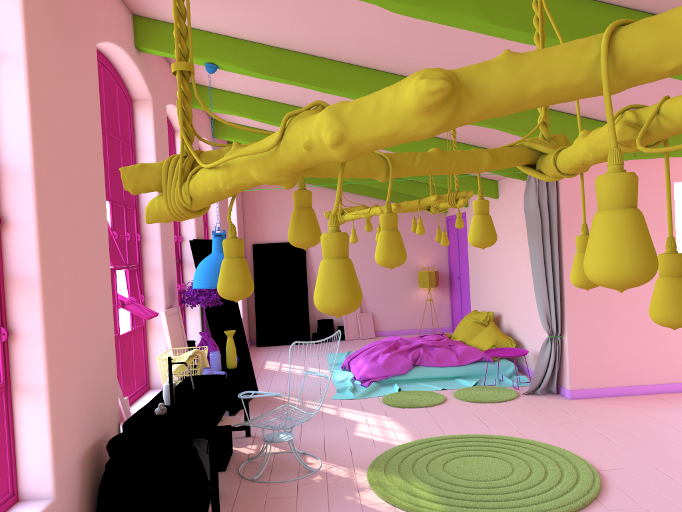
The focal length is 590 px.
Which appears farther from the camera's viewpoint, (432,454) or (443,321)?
(443,321)

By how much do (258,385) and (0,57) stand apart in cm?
650

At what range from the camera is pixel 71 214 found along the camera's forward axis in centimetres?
361

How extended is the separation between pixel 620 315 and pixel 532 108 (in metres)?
7.02

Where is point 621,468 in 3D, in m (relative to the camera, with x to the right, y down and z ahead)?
(2.36, 1.73, 4.98)

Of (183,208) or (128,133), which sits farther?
(128,133)

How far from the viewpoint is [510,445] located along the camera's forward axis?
5569 mm

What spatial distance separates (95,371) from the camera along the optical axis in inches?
152

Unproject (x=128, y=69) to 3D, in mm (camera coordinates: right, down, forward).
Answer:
(-1895, -1730, 5276)

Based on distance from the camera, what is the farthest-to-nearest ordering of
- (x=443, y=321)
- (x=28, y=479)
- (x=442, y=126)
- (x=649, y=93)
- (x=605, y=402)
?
(x=443, y=321)
(x=605, y=402)
(x=649, y=93)
(x=28, y=479)
(x=442, y=126)

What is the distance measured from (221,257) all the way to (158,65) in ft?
7.46

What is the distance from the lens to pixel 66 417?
3.38 m

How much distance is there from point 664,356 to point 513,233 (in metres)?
2.65

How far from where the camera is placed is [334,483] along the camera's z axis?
196 inches

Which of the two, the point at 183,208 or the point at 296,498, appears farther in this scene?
the point at 296,498

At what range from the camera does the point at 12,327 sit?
10.4ft

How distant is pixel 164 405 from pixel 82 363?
121 centimetres

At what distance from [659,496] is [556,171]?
12.0 ft

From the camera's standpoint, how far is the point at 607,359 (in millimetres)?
7198

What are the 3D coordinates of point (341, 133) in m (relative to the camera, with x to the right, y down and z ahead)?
(0.00, -0.23, 1.05)

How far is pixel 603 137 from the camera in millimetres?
1434

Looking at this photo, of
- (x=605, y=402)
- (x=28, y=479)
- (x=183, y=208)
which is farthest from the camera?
(x=605, y=402)

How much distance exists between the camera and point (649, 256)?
0.84 meters
